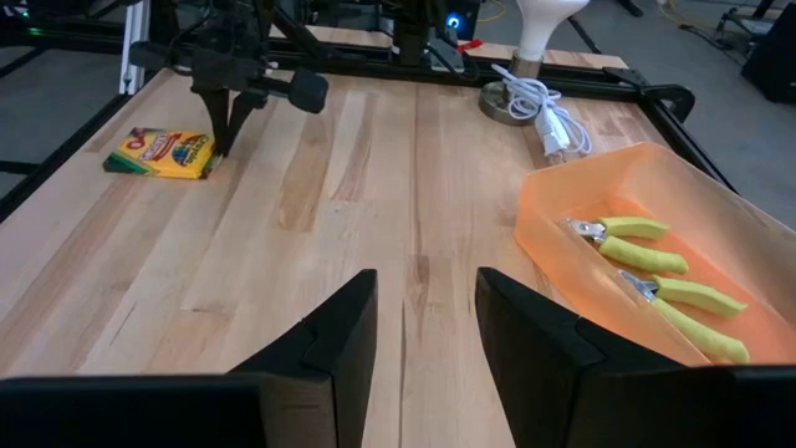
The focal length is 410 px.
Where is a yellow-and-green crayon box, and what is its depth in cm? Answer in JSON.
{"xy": [158, 153], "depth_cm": 42.9}
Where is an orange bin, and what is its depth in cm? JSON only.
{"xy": [637, 181], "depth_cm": 43.6}
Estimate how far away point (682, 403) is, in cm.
4.4
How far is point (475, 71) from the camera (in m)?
0.611
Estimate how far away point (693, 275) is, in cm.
37.9
